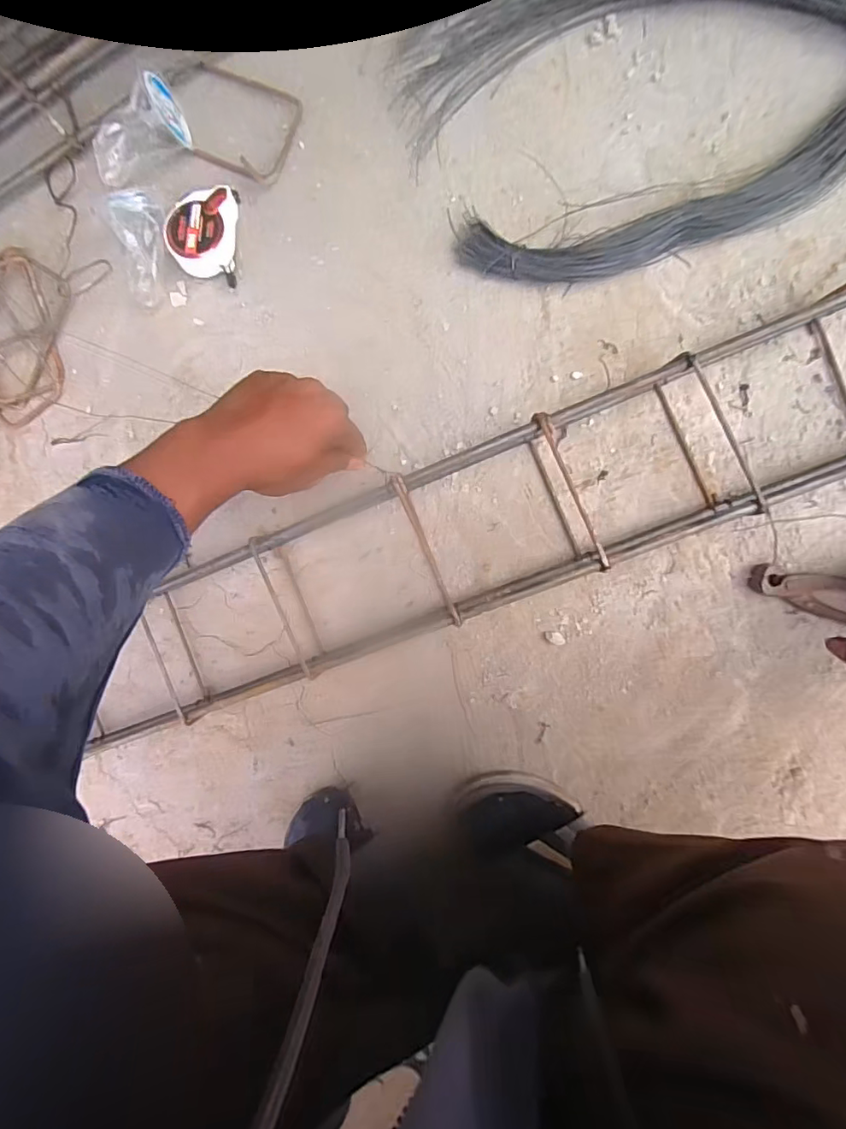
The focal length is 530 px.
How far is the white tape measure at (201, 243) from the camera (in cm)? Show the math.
Opposite edges: (229, 186), (229, 287)
True size ≈ 10.1 cm
Size in pixels = 287 - 186 = 101 px
Depth = focal length · true size / size in pixels = 530 · 10.1 / 101 = 53.0 cm
